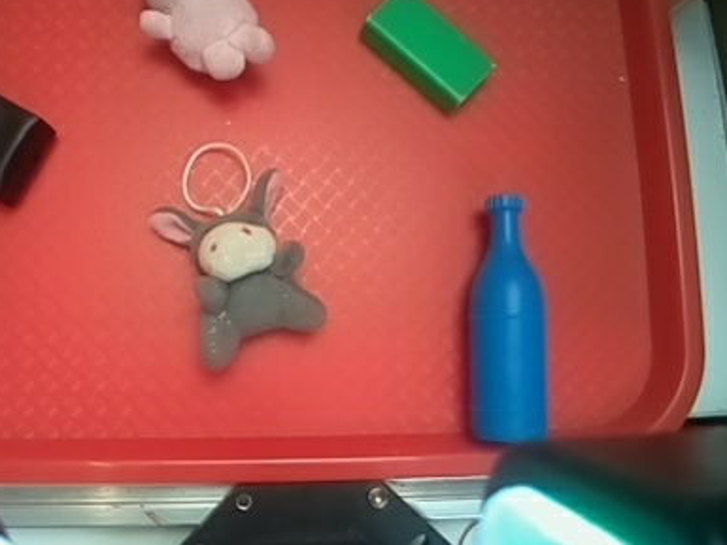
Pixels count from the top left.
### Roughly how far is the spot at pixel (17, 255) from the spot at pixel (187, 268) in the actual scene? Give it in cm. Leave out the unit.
8.0

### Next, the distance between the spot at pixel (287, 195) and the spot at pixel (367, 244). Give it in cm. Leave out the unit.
4.4

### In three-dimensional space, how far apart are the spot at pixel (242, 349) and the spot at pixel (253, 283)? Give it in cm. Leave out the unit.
3.4

